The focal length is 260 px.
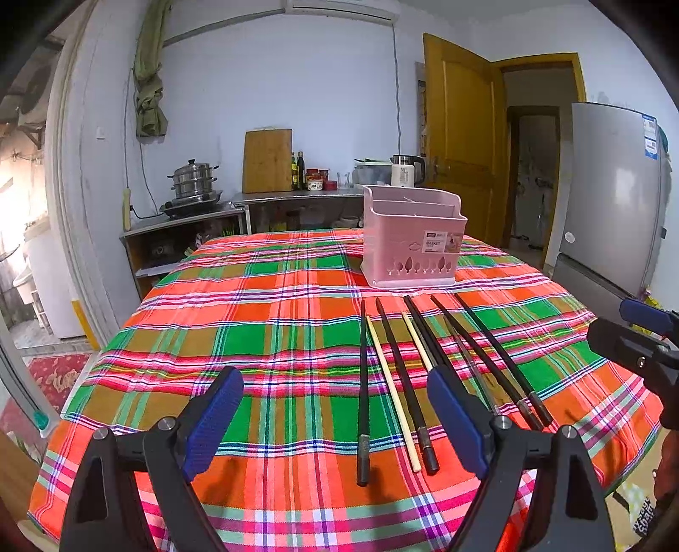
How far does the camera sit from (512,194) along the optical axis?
2.724 metres

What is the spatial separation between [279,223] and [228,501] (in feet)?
5.425

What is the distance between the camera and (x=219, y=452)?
151 mm

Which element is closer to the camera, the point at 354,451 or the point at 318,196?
the point at 354,451

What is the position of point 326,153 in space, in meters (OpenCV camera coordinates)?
(-0.073, -0.991, 1.615)

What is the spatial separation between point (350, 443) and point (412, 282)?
0.270 metres

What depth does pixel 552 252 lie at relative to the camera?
2236 mm

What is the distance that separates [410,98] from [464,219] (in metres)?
1.883

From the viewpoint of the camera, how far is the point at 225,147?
4.642ft

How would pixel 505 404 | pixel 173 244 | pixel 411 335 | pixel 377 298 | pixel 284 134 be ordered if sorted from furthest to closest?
pixel 284 134 → pixel 173 244 → pixel 377 298 → pixel 411 335 → pixel 505 404

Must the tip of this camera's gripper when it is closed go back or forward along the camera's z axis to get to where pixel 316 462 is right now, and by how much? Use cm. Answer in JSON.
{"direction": "forward", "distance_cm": 2.2}

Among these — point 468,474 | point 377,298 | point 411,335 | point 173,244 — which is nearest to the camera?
point 468,474

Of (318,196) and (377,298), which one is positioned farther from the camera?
(318,196)

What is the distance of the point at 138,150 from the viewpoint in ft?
3.474

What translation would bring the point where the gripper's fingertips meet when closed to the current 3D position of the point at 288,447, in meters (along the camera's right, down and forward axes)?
(-0.034, 0.072, 0.030)

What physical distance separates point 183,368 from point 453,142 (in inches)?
75.24

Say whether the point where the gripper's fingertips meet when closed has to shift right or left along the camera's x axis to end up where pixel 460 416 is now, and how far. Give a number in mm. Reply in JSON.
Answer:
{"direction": "right", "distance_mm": 42}

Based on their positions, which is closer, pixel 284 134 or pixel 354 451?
pixel 354 451

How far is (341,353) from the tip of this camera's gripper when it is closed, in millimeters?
126

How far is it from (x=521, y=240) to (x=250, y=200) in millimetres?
3694

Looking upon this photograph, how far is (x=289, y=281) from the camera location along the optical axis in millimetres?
389

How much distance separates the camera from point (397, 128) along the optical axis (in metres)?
1.634

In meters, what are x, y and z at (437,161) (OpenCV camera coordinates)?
(0.667, -0.900, 1.469)

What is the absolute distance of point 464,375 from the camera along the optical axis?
0.220 m

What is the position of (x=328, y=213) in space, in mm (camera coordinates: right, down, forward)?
(-55, -566, 1715)

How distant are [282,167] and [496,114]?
5.652 ft

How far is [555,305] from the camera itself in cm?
31.1
